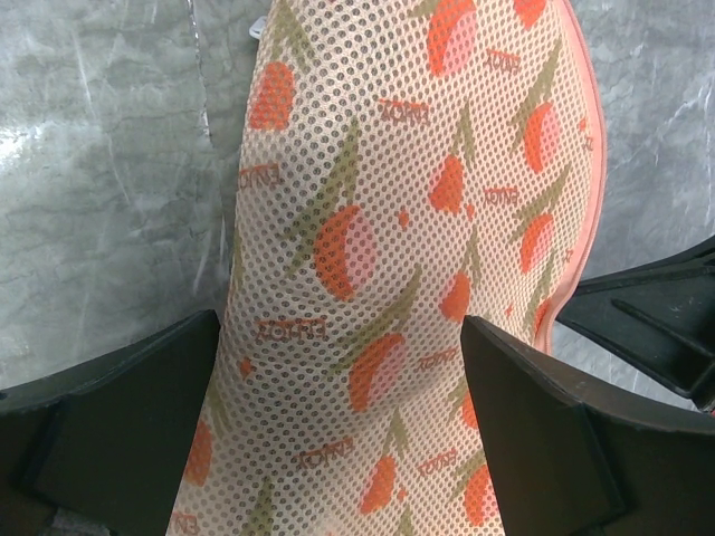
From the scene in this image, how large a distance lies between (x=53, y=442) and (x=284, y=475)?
3.42 inches

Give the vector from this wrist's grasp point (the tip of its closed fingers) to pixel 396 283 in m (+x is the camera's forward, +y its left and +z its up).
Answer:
(0.002, -0.020, 0.013)

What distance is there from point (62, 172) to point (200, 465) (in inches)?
4.08

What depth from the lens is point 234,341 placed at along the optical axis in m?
0.139

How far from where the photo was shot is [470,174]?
0.171 meters

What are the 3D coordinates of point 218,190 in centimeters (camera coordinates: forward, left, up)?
(16.3, 5.1, 3.0)

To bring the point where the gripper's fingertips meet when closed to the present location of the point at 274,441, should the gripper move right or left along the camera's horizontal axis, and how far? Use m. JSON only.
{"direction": "left", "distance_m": 0.020}

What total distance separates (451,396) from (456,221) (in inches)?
2.90

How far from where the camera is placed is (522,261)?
7.83 inches

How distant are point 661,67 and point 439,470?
329 millimetres

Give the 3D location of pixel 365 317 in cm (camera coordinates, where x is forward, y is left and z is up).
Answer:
(14.7, -0.3, -1.6)

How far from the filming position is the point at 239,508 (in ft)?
0.462

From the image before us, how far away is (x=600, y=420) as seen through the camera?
0.066 metres

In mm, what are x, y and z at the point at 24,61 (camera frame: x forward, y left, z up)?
(128, 98, 62)

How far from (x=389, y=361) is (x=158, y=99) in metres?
0.121

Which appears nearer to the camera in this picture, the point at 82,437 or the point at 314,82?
the point at 82,437

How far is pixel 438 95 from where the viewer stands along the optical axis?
0.491 feet

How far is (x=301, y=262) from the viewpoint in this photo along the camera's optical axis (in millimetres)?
133

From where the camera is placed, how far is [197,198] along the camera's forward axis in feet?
0.524

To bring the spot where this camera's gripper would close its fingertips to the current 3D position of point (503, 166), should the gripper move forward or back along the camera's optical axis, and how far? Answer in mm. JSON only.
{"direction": "forward", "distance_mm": 33}

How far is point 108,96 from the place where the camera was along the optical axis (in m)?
0.140

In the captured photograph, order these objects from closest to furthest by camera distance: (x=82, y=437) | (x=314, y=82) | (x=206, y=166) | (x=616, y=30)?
(x=82, y=437), (x=314, y=82), (x=206, y=166), (x=616, y=30)

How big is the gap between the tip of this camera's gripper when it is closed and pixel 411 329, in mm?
28

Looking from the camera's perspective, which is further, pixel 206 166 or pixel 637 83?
pixel 637 83

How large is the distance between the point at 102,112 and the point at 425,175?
0.358 feet

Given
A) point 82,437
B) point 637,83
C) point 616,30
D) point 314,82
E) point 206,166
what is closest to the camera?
point 82,437
